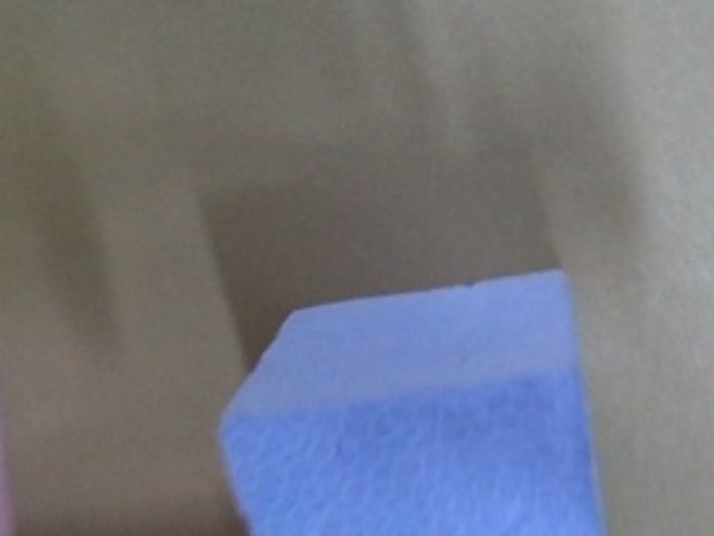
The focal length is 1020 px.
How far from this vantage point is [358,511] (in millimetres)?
147

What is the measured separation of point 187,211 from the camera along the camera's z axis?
0.710ft

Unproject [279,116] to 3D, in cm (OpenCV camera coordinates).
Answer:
(-1.5, -3.1, 20.9)

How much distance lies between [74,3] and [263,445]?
0.108m

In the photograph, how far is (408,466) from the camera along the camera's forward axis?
144 mm

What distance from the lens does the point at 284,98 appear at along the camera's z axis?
207 mm

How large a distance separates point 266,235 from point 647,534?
0.350 ft

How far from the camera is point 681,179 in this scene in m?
0.201

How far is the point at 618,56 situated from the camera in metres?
0.196

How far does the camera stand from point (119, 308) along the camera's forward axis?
0.736 feet

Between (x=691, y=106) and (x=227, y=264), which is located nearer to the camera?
(x=691, y=106)

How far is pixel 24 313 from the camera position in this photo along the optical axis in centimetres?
22.8

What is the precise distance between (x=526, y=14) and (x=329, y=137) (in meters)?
0.047

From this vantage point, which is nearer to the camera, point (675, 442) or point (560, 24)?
point (560, 24)

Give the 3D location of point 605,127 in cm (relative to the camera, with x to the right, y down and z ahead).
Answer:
(5.0, -2.8, 20.0)

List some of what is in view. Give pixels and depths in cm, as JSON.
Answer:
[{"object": "purple block", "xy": [426, 505], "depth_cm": 14.5}]
